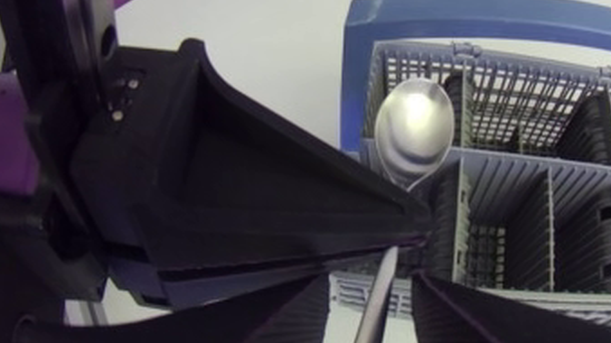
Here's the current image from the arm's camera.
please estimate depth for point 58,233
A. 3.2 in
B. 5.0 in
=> A
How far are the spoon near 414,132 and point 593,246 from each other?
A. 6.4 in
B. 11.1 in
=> A
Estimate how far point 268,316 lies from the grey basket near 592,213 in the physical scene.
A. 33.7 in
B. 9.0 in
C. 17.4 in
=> B
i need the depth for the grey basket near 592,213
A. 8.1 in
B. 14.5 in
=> A
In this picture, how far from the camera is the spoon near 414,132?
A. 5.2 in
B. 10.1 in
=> A
